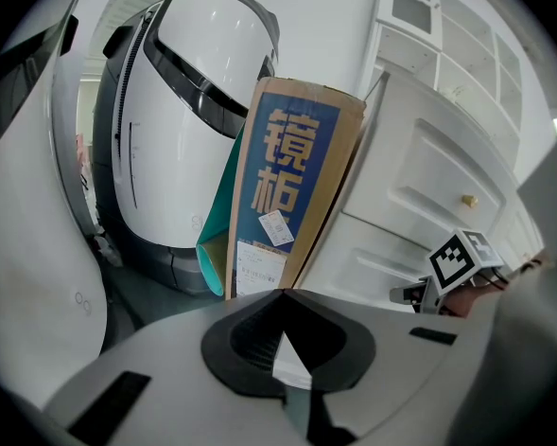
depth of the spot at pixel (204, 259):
14 inches.
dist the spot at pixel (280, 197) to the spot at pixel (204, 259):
11 inches.
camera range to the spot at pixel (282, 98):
6 inches.
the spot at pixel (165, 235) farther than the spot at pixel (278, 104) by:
8 inches.
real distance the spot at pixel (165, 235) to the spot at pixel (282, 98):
17 inches.
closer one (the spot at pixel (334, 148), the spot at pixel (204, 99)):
The spot at pixel (334, 148).
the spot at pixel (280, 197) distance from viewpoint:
8 inches.
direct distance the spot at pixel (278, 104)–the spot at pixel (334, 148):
4 inches.
